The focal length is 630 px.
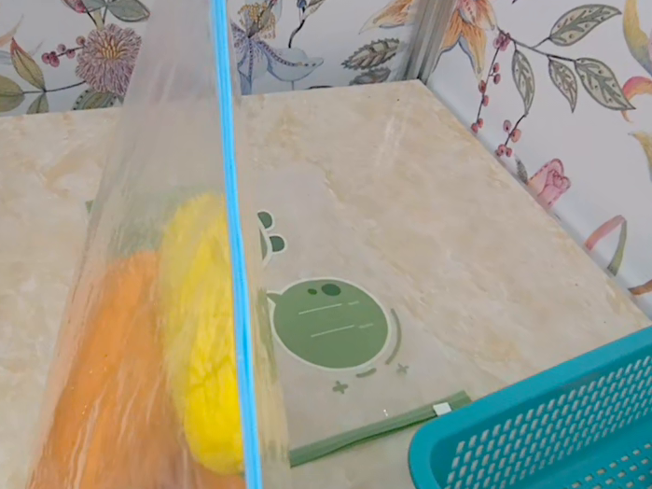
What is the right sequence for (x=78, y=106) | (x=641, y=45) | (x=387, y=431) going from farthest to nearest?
(x=78, y=106), (x=641, y=45), (x=387, y=431)

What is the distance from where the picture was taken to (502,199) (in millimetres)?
777

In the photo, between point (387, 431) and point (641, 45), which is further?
point (641, 45)

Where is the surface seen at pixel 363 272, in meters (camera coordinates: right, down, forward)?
(0.034, 0.029, 0.635)

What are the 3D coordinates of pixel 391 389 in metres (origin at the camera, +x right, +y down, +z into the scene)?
(0.054, 0.118, 0.539)

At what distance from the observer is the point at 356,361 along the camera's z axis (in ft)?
1.81

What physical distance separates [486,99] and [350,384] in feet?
1.61

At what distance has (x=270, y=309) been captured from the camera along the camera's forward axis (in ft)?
1.88

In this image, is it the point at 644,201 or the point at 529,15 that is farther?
the point at 529,15

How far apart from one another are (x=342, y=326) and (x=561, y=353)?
0.21 meters

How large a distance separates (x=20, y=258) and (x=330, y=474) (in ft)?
1.08

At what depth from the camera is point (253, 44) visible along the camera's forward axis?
0.84 metres

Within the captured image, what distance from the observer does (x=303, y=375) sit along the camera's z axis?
0.53 meters

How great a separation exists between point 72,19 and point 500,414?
0.60 m

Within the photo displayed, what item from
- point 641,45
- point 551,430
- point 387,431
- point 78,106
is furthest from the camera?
point 78,106

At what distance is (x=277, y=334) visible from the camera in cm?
55.4

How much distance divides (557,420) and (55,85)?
2.097 ft

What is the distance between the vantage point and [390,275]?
640 mm

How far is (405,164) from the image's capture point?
78.8 cm

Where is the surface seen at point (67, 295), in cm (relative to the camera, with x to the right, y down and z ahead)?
(-22.9, 4.2, 53.1)

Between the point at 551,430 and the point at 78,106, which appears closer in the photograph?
the point at 551,430

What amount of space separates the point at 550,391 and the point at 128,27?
23.47 inches

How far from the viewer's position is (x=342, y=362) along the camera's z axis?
1.796ft
